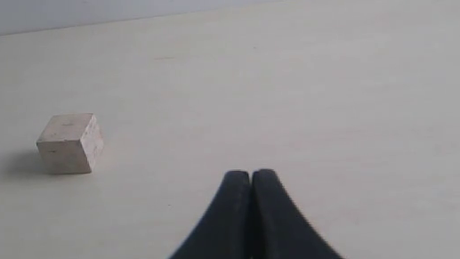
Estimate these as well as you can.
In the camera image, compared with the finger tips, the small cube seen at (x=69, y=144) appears higher.
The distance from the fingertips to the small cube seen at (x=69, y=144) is 29.7 centimeters.
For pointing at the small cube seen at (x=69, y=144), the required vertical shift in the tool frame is down.
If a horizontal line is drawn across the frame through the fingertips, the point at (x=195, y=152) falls above it.
